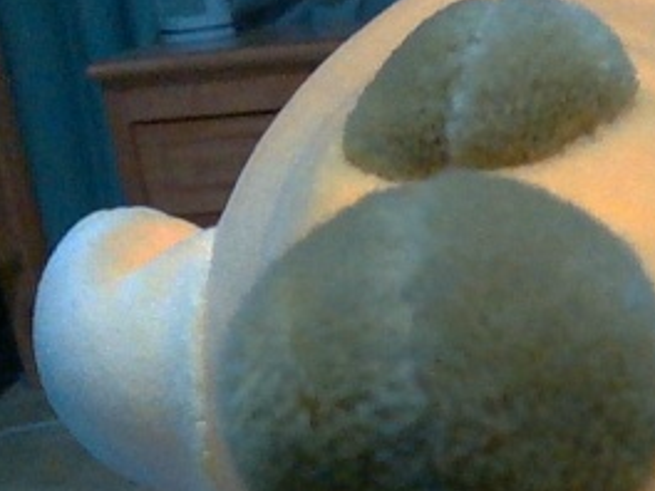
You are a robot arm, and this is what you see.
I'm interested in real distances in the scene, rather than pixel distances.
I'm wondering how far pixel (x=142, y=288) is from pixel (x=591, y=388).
9.4 cm
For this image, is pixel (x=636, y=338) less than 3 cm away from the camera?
no
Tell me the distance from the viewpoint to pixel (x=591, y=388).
5.8 cm
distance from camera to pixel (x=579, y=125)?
7.3 cm
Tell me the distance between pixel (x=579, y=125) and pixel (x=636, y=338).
2.1 cm
